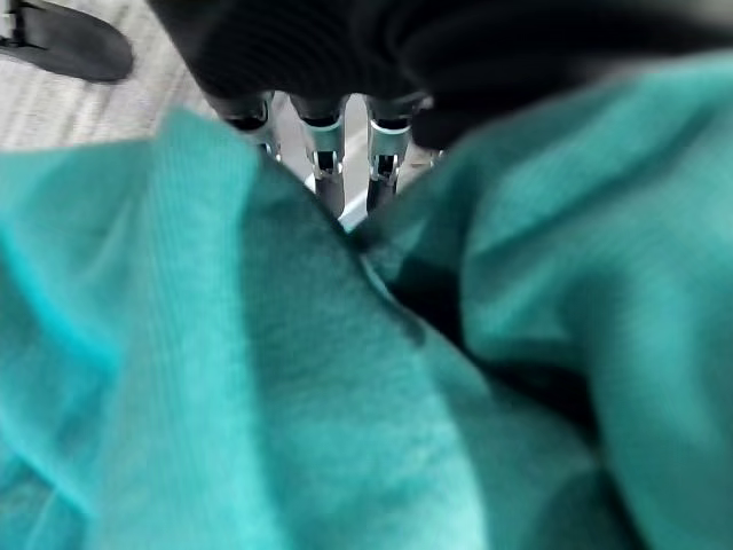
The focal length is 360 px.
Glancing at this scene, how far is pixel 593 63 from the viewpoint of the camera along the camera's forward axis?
0.04 meters

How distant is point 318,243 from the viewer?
0.07m

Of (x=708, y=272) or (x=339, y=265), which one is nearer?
(x=708, y=272)

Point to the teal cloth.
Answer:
[285,390]

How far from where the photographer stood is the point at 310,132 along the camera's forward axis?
11.5 centimetres

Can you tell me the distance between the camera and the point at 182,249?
5.8 centimetres

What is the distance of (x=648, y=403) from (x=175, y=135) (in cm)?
8.2

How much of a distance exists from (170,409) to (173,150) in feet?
0.14

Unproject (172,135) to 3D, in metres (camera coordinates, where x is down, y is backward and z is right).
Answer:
(-0.029, -0.064, -0.036)

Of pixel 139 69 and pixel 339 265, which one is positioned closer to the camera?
pixel 339 265

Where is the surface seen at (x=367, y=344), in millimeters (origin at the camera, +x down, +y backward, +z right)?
(8, -60, -1)

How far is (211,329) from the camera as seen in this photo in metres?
0.06

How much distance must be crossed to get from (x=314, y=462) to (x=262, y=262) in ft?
0.11

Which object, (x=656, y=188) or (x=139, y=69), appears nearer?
(x=656, y=188)

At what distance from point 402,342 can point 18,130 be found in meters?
0.58

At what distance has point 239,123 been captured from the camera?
0.09 metres

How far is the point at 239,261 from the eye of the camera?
0.06m

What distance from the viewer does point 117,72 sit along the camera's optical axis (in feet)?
1.38
